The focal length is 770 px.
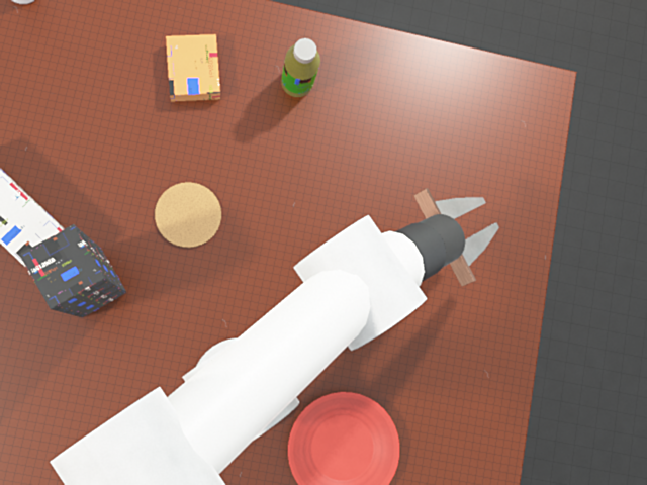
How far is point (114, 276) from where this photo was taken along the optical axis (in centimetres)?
104.6

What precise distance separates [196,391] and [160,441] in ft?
0.226

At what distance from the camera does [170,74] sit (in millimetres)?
1118

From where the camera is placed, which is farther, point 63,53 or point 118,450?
point 63,53

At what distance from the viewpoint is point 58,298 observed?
2.911ft

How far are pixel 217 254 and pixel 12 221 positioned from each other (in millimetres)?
279

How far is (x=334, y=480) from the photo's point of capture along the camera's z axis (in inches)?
42.74

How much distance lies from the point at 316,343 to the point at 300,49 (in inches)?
18.86

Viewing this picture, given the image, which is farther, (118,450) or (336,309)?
(336,309)

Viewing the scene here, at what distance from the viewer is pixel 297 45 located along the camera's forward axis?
3.433 ft

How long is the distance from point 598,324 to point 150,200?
1230mm

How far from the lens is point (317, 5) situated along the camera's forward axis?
1916mm

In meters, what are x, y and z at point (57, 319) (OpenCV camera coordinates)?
(-0.372, 0.108, 1.076)

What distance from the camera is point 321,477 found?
1.082m

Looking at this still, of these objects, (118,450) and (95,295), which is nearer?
(118,450)

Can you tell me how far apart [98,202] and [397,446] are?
0.550m

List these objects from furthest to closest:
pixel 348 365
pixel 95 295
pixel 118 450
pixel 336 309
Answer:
pixel 348 365, pixel 95 295, pixel 336 309, pixel 118 450

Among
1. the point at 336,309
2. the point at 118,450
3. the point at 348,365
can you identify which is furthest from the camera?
the point at 348,365

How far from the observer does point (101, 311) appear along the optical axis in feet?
3.560

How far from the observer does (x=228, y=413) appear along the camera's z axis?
2.111 feet

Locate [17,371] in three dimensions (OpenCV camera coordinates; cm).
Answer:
(-42.1, 17.7, 106.0)

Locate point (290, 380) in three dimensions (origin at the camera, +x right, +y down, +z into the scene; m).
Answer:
(-0.030, 0.125, 0.698)

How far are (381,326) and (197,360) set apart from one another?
0.390 m
